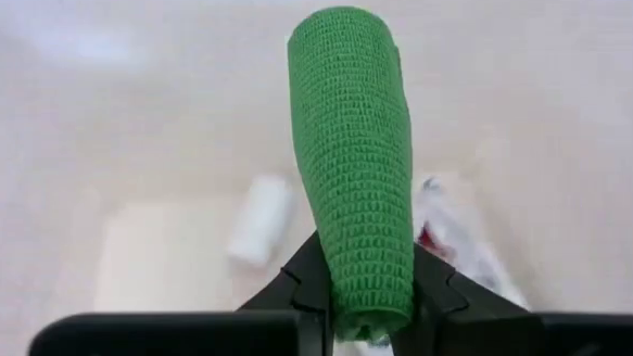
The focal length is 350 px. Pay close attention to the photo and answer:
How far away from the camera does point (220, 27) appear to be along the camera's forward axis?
0.581 feet

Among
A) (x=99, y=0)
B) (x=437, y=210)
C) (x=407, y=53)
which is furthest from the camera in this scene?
(x=437, y=210)

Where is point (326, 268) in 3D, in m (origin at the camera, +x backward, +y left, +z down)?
(-0.076, -0.002, 0.020)

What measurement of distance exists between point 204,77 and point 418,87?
5.07 inches

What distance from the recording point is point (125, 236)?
0.311 m

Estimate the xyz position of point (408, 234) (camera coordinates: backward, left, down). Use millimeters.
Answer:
(-80, -21, 13)

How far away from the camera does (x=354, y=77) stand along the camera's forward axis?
3.64 inches

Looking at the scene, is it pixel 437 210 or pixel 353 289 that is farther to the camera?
pixel 437 210

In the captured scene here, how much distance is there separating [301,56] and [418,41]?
0.383ft

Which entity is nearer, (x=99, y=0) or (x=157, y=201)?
(x=99, y=0)

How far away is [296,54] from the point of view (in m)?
0.105

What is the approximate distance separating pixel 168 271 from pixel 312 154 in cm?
25.9

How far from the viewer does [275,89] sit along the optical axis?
0.211 metres

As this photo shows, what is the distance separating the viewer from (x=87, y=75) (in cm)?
19.3

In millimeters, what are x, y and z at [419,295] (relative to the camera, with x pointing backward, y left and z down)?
(-67, -20, 23)

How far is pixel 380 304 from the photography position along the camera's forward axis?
70mm

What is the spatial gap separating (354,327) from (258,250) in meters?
0.212

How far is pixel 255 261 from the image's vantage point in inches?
10.94

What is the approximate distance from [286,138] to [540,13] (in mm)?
167

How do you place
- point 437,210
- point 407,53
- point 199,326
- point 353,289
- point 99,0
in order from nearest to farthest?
point 199,326, point 353,289, point 99,0, point 407,53, point 437,210

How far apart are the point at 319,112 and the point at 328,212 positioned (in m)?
0.027

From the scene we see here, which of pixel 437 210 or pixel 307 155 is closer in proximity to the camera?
pixel 307 155

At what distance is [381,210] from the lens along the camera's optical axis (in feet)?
0.256
